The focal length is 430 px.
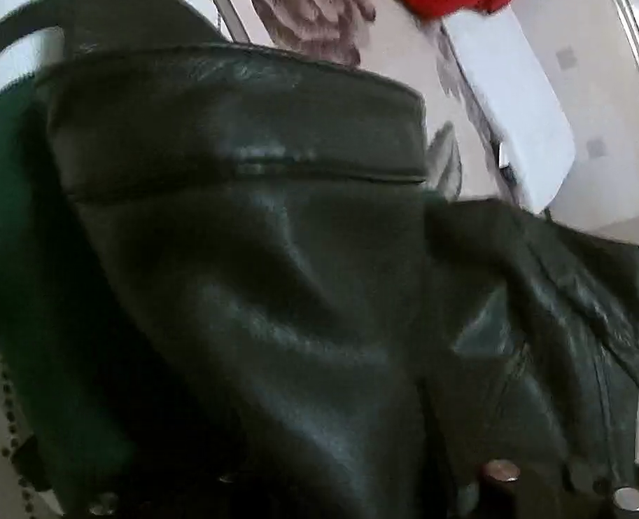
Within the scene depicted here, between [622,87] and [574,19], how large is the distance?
24.4 cm

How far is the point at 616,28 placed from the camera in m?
0.862

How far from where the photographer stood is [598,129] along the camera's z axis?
1.016m

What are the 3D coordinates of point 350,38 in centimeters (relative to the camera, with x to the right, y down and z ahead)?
(2.8, -22.2, 38.5)

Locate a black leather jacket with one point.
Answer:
(299, 293)

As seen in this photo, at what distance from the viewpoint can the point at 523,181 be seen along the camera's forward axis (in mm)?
817

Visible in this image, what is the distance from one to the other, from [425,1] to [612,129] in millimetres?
828

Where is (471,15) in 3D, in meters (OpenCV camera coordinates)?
(0.309, -0.521, 0.749)

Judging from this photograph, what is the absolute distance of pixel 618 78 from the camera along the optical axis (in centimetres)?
92.6

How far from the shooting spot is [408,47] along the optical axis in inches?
20.20

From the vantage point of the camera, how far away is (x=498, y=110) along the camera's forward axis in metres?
0.776

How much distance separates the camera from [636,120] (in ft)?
3.128

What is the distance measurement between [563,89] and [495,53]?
39.0 cm

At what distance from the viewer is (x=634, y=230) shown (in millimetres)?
1103
